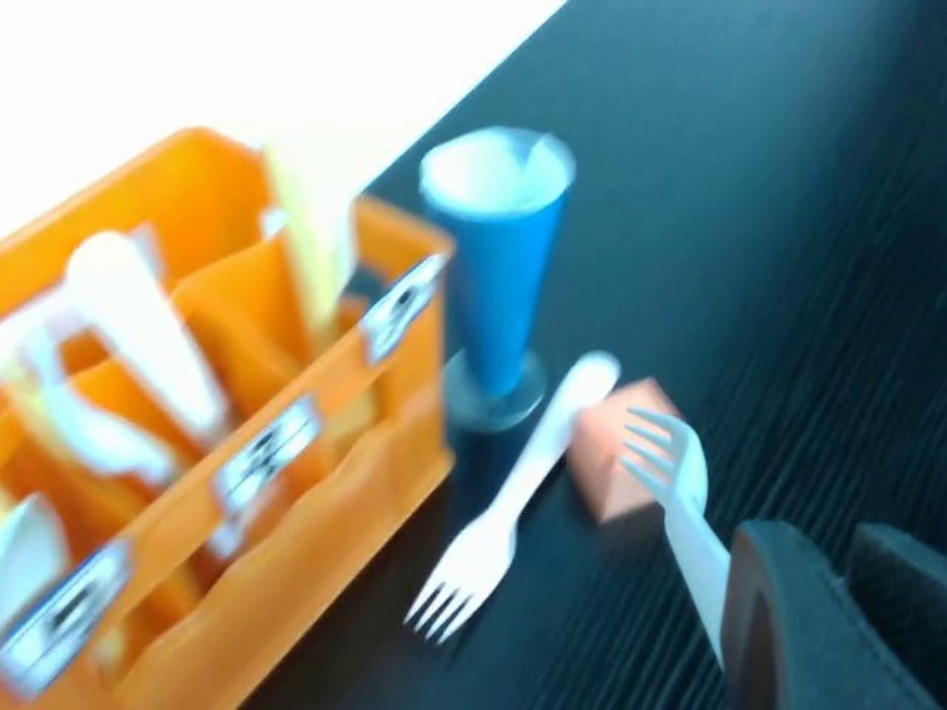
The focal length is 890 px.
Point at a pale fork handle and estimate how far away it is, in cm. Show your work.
Location: (589, 380)
Opposite edges: (539, 424), (568, 445)
Size in the image = sqrt((568 - 539)**2 + (445 - 424)**2) = 36 px
Actual size ~ 2.1 cm
Depth = focal length * actual size / size in the image = 890 * 2.1 / 36 = 51.9 cm
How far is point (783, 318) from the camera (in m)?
0.545
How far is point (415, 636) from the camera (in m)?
0.420
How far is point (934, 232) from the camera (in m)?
0.599
